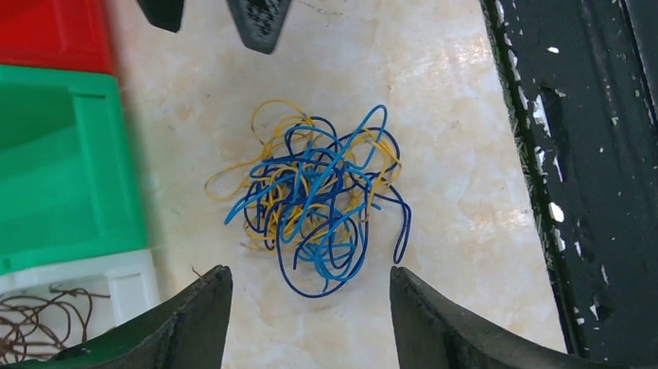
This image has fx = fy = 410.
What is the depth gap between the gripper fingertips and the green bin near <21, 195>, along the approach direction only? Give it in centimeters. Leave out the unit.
15
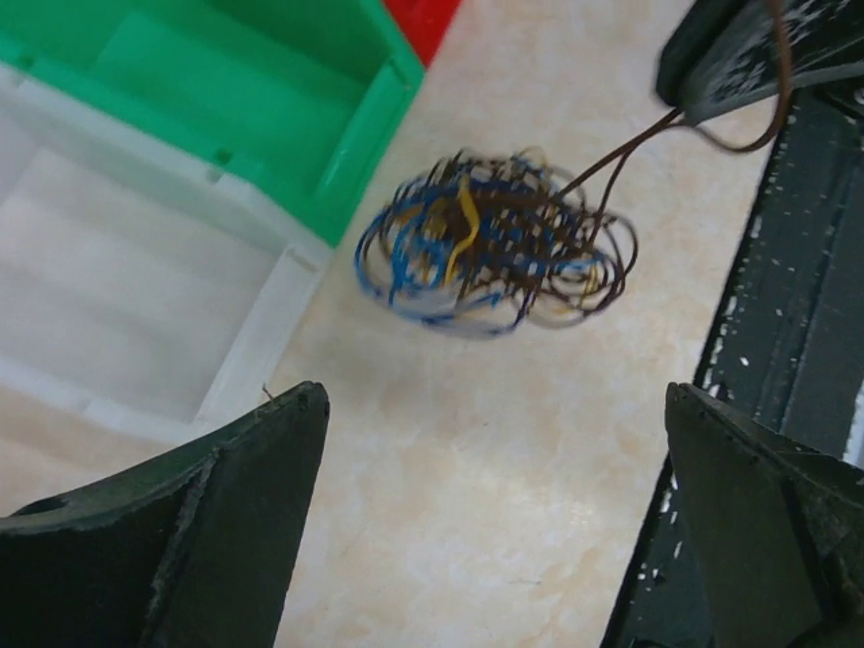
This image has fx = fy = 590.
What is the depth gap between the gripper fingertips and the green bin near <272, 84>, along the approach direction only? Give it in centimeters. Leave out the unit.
25
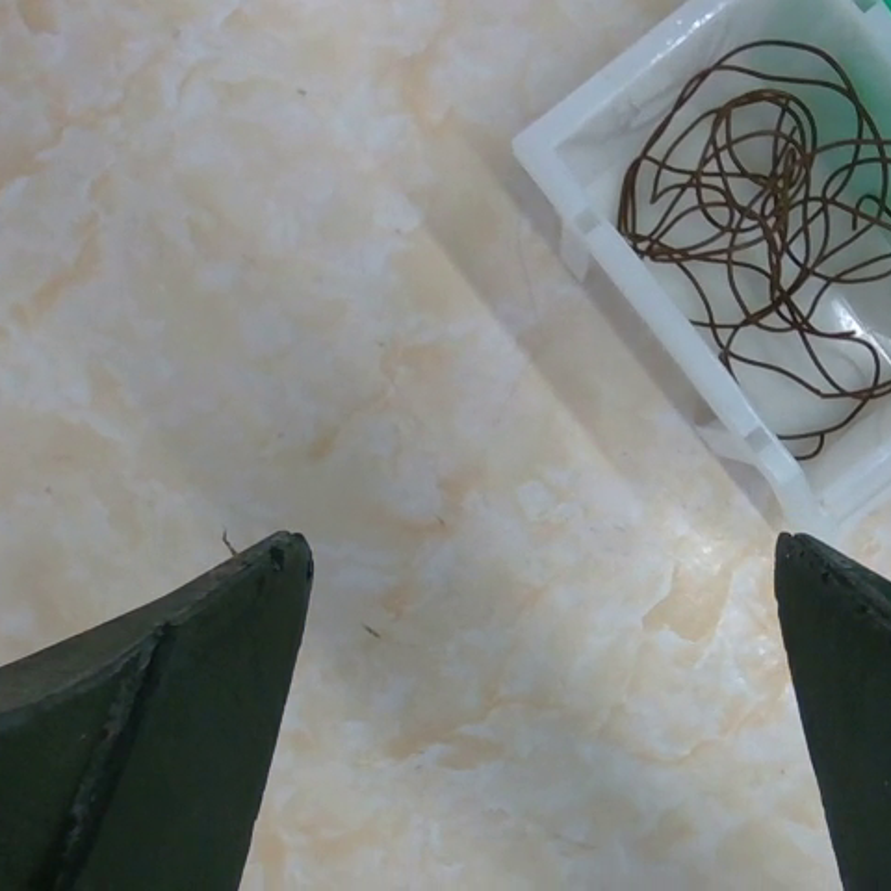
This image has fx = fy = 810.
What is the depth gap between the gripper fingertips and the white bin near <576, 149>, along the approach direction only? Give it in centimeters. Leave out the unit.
16
